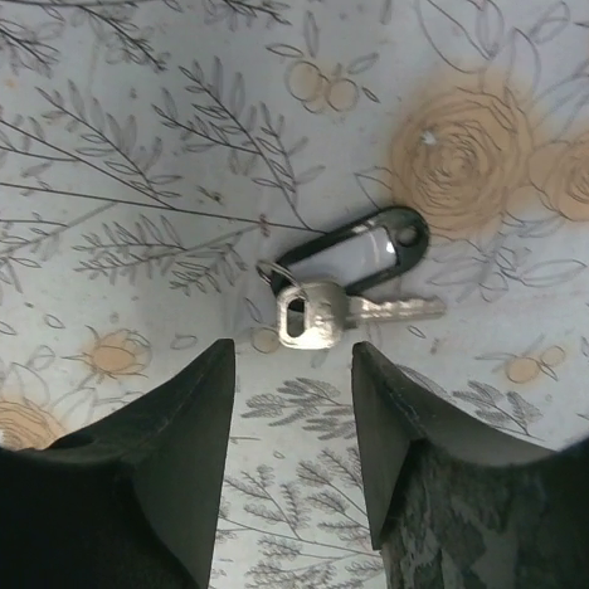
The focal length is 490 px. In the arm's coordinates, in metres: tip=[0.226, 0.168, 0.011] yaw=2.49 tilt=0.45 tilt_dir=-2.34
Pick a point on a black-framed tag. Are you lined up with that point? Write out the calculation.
Black-framed tag: at (360, 252)
Where the gripper would land: (292, 345)
Offset right in the picture ~ 0.020 m
Offset up in the picture ~ 0.029 m
Picture right, in the arm's axes = (cos(yaw), sin(yaw)) = (cos(2.49), sin(2.49)) = (-0.795, 0.606)
Picture up, in the arm's axes = (-sin(yaw), cos(yaw)) = (-0.606, -0.795)
Move = offset right * picture right + offset up * picture up = 0.020 * (-0.795, 0.606) + 0.029 * (-0.606, -0.795) = (-0.033, -0.011) m
Target = tip + move = (0.226, 0.168) + (-0.033, -0.011) = (0.193, 0.157) m
Length of the move = sqrt((-0.033)**2 + (-0.011)**2) = 0.035 m
Lined up (within 0.02 m)? 0.035 >= 0.02, so no
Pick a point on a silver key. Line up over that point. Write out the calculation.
Silver key: at (316, 315)
Where the gripper would land: (292, 345)
Offset right in the picture ~ 0.008 m
Offset up in the picture ~ 0.010 m
Picture right, in the arm's axes = (cos(yaw), sin(yaw)) = (cos(2.49), sin(2.49)) = (-0.795, 0.606)
Picture up, in the arm's axes = (-sin(yaw), cos(yaw)) = (-0.606, -0.795)
Move = offset right * picture right + offset up * picture up = 0.008 * (-0.795, 0.606) + 0.010 * (-0.606, -0.795) = (-0.012, -0.003) m
Target = tip + move = (0.226, 0.168) + (-0.012, -0.003) = (0.214, 0.165) m
Length of the move = sqrt((-0.012)**2 + (-0.003)**2) = 0.012 m
Lined up before the move (within 0.02 m)? 0.012 < 0.02, so yes
